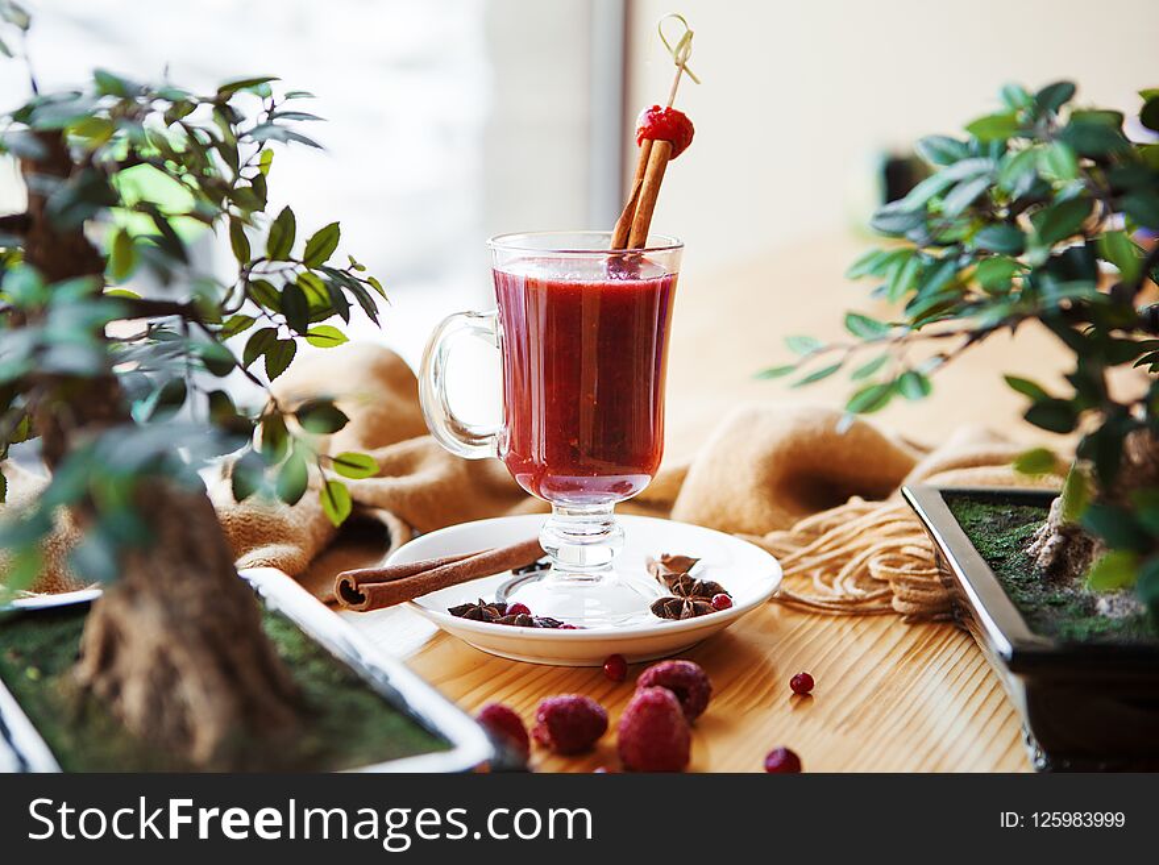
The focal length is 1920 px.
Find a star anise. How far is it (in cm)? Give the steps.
Location: (501, 615)
Edge pixels: (449, 607), (561, 624)
Apparent span = sqrt((561 - 449)^2 + (624 - 607)^2) = 113 px
Actual span: about 4.2 cm
Distance = focal length * actual span / apparent span = 1920 * 4.2 / 113 = 71.4 cm
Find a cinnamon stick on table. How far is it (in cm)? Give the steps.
Location: (427, 577)
Edge pixels: (335, 595), (540, 550)
Apparent span = sqrt((540 - 335)^2 + (595 - 550)^2) = 210 px
Actual span: about 8.1 cm
Distance = focal length * actual span / apparent span = 1920 * 8.1 / 210 = 74.1 cm
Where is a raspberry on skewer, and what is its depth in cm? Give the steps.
Location: (656, 149)
Edge pixels: (630, 246), (688, 25)
Apparent span = sqrt((688 - 630)^2 + (246 - 25)^2) = 228 px
Actual span: about 8.7 cm
Distance = focal length * actual span / apparent span = 1920 * 8.7 / 228 = 73.3 cm
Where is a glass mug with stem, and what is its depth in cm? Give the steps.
Location: (569, 406)
Edge pixels: (565, 232), (577, 623)
Apparent span = sqrt((577 - 565)^2 + (623 - 232)^2) = 391 px
Actual span: about 14.8 cm
Distance = focal length * actual span / apparent span = 1920 * 14.8 / 391 = 72.7 cm
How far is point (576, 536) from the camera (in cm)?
73.9
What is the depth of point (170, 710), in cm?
55.7
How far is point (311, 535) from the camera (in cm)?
80.2
